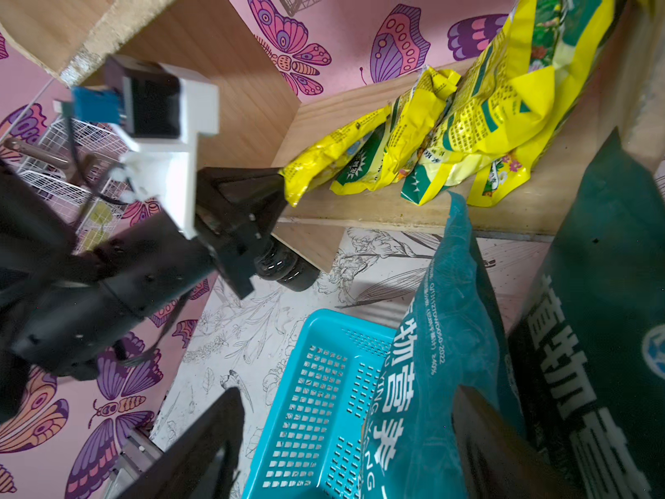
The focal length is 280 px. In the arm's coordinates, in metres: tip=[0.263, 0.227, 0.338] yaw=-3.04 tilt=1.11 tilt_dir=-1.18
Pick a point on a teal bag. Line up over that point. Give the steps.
Teal bag: pixel (445, 346)
Where the gripper would land: (421, 417)
Error right in the picture ≈ 0.017 m
Error up in the picture ≈ 0.035 m
Picture right, in the arm's axes = (cos(yaw), sin(yaw)) = (cos(-3.04), sin(-3.04)) = (-0.995, -0.101)
Picture up, in the arm's axes = (-sin(yaw), cos(yaw)) = (0.101, -0.995)
Move = error right × picture right + error up × picture up = 0.017 × (-0.995, -0.101) + 0.035 × (0.101, -0.995) = (-0.013, -0.037) m
Goal = tip + move = (0.263, 0.227) + (-0.013, -0.037) = (0.250, 0.190) m
Length of the move = √((-0.013)² + (-0.037)²) = 0.039 m
Lined up already (within 0.02 m)? 0.039 ≥ 0.02, so no
